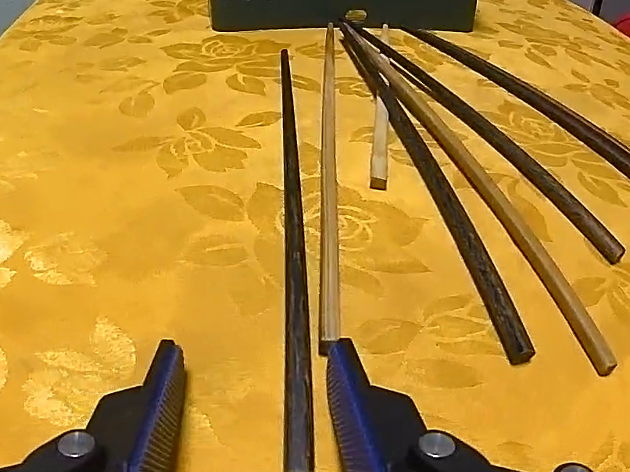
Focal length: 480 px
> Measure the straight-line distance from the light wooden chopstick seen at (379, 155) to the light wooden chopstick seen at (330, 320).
approx. 0.090m
